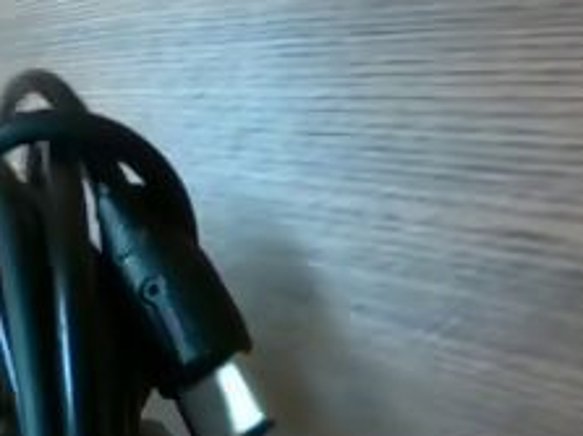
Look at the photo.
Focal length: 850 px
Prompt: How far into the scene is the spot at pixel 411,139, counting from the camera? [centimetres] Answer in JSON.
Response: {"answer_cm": 21.1}

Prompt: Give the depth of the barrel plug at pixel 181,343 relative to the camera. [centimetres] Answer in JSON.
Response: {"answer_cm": 9.3}

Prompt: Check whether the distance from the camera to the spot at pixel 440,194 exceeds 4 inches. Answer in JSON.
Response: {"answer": true}

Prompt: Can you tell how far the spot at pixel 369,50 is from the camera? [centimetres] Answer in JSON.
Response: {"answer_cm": 21.9}

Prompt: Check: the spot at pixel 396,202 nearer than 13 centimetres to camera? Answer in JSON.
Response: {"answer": false}

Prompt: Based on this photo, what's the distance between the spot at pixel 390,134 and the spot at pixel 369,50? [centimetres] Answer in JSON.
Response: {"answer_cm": 2.3}

